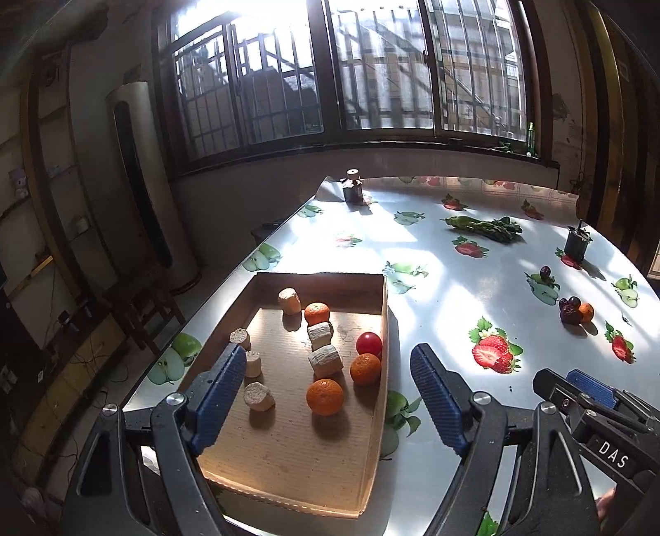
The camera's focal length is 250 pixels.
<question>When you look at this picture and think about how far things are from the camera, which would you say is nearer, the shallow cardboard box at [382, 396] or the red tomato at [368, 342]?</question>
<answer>shallow cardboard box</answer>
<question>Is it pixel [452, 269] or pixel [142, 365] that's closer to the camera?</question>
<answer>pixel [452, 269]</answer>
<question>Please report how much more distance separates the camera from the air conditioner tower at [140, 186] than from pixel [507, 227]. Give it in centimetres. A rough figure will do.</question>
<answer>84</answer>
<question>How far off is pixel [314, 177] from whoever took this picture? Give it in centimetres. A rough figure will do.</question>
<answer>140</answer>
